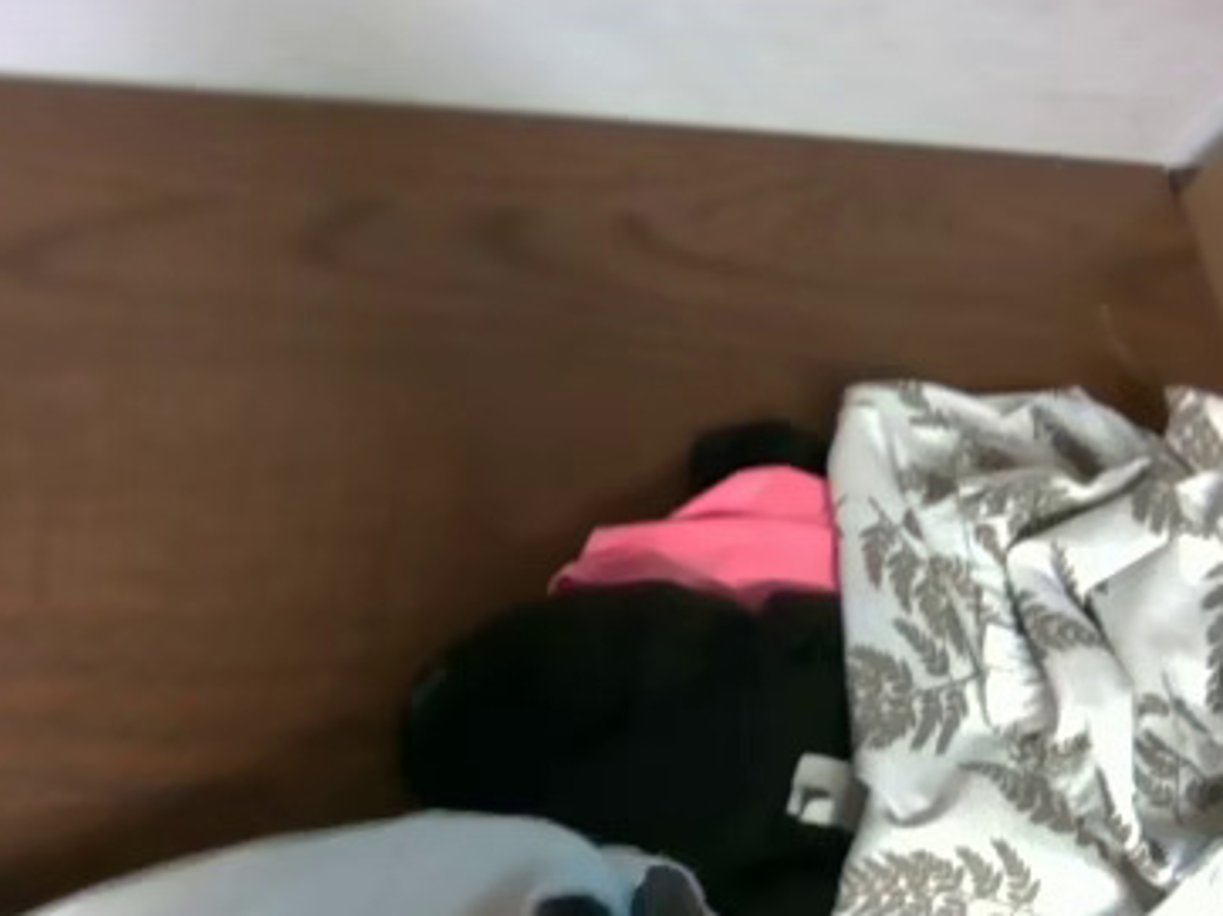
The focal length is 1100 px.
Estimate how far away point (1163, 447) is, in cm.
53.4
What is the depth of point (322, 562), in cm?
48.2
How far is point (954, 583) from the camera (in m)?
0.453
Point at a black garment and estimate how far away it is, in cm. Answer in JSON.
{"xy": [623, 711], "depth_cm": 42.8}
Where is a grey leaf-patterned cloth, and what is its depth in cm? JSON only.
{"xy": [1174, 904], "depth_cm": 40.1}
